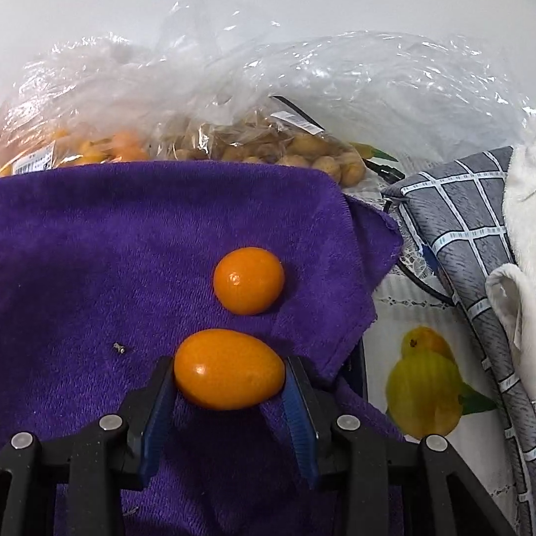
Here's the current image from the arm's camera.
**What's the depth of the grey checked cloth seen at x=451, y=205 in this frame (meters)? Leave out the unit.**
0.147

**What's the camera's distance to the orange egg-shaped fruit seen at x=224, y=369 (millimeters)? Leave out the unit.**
102

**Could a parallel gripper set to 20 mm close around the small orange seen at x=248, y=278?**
no

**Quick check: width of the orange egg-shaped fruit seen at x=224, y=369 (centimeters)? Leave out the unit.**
4.0

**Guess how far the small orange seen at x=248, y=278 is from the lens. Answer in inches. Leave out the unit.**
5.2

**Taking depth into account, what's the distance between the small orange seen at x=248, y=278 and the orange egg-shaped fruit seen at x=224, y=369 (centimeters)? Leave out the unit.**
4.5

